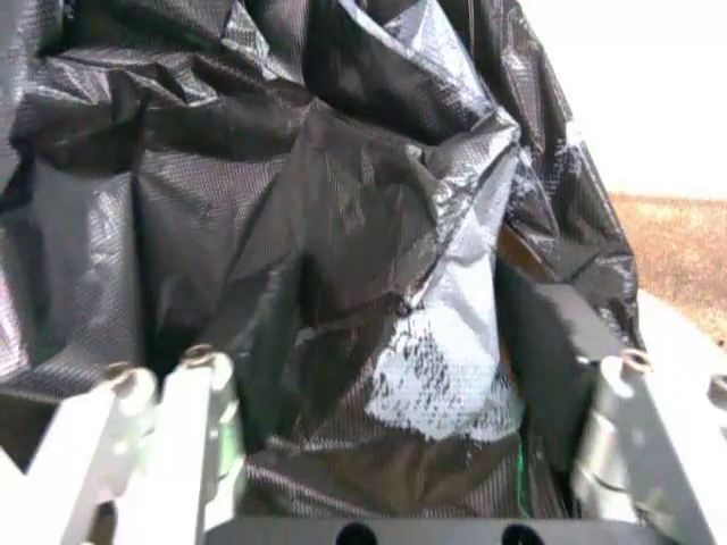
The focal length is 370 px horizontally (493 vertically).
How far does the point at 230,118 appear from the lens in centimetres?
12.3

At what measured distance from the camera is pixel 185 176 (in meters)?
0.123

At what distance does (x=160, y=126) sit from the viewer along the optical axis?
0.124 meters

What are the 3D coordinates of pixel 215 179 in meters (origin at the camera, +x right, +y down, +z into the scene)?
(-0.050, -0.024, 0.124)

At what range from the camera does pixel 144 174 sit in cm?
12.1

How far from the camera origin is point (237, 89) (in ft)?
0.401

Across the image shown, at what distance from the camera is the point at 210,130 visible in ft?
0.408

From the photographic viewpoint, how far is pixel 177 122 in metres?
0.123

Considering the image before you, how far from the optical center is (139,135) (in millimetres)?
123

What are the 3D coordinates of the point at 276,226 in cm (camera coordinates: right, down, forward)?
(-2.7, -1.2, 11.6)

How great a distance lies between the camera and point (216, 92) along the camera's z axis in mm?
122
